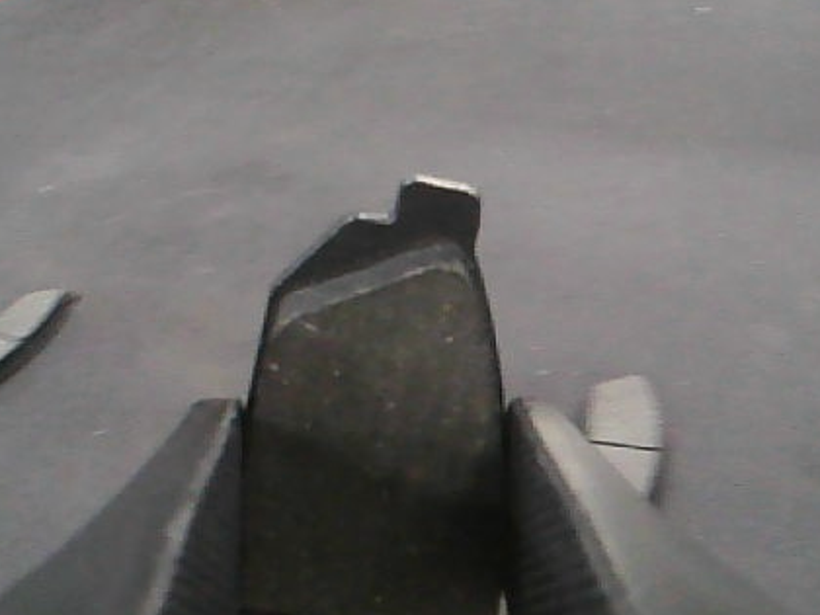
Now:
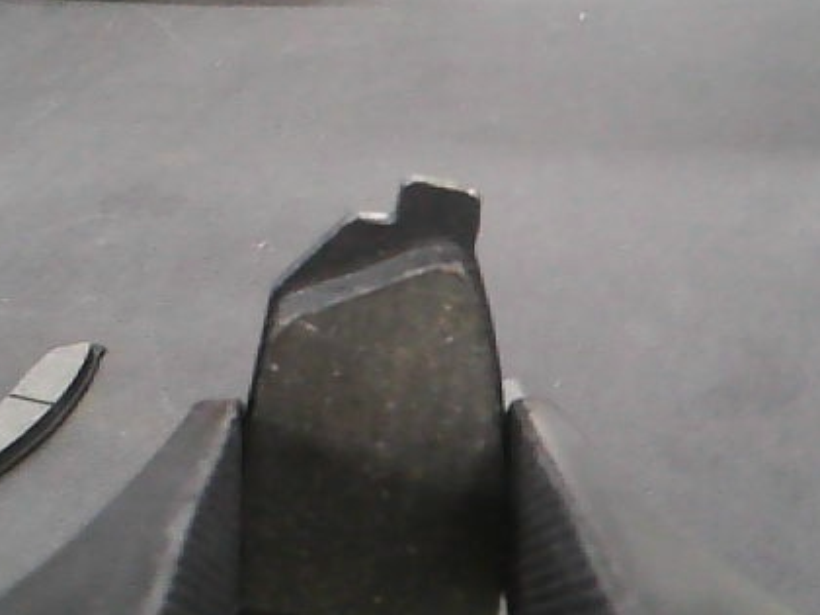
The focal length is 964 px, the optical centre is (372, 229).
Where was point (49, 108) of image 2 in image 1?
[162, 82]
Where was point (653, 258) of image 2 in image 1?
[781, 260]
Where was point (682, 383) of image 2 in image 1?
[815, 391]
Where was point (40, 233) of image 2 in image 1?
[154, 203]
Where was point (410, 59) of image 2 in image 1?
[523, 47]
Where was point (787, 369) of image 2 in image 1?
out of view
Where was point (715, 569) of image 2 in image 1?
on the gripper
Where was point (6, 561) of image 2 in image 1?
hidden
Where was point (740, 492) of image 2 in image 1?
out of view
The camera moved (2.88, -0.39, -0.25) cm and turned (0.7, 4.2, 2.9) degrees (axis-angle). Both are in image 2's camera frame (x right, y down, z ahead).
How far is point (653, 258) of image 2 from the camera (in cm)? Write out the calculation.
In image 1: (781, 260)
Lens distortion: small
Without the rotation = (781, 260) rotated by (-0.7, -4.2, -2.9) degrees = (701, 252)
Shift in x = 701 - 653 = 48 px
Pixels from centre = 701 - 372 = 329 px
Depth = (focal length · move right - pixels from centre · move ahead) / shift = (964 · 2.88 - 329 · (-0.25)) / 48 = (2776.32 - (-82.25)) / 48 = 2858.57 / 48 = 59.6 cm
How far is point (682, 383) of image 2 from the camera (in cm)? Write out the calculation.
In image 1: (815, 391)
Lens distortion: small
Without the rotation = (815, 391) rotated by (-0.7, -4.2, -2.9) degrees = (740, 378)
Shift in x = 740 - 682 = 58 px
Pixels from centre = 740 - 372 = 368 px
Depth = (focal length · move right - pixels from centre · move ahead) / shift = (964 · 2.88 - 368 · (-0.25)) / 58 = (2776.32 - (-92)) / 58 = 2868.32 / 58 = 49.5 cm
